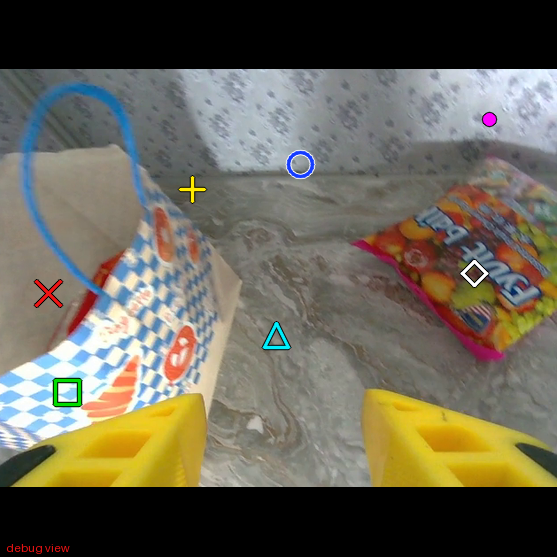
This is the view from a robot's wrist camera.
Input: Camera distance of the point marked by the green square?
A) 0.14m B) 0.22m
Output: B
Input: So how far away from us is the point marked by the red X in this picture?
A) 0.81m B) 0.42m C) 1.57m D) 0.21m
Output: B
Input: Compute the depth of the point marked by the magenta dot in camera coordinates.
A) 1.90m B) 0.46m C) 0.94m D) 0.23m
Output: B
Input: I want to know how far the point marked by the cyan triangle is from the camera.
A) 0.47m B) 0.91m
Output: A
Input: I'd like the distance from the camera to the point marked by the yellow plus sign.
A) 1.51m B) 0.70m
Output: B
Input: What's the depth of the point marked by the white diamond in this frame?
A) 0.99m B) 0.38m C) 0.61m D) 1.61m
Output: B
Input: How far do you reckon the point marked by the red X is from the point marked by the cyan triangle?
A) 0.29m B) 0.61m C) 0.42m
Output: A
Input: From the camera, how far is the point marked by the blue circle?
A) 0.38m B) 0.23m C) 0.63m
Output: C
